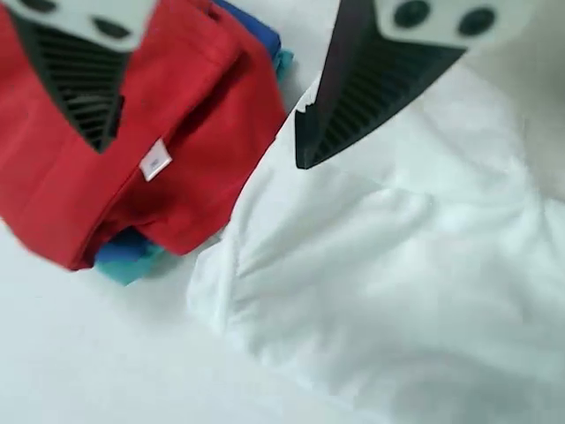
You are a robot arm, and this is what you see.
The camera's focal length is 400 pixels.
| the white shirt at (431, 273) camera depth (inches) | 8.9 |
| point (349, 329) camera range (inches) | 9.2 |
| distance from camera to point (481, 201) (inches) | 8.7 |
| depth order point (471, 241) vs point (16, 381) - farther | point (16, 381) |
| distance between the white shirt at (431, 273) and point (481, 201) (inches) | 1.9 |
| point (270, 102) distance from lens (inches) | 8.4 |
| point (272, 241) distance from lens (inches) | 9.7 |
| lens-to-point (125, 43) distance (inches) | 3.0 |
